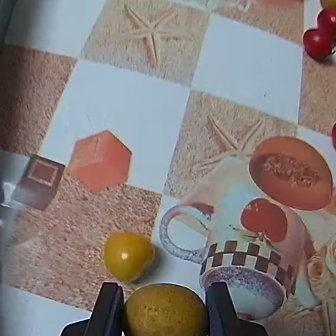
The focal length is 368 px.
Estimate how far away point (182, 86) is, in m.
0.20
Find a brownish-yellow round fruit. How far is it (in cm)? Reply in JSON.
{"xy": [165, 321], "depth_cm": 10.7}
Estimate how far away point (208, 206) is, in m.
0.18
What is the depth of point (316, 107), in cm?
21.1
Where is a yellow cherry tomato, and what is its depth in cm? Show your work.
Location: (127, 256)
Endpoints: (109, 273), (144, 234)
Size in pixels = √((144 − 109)² + (273 − 234)²) = 52 px
Physical size ≈ 2.3 cm
Depth = focal length × physical size / size in pixels = 368 × 2.3 / 52 = 16.3 cm
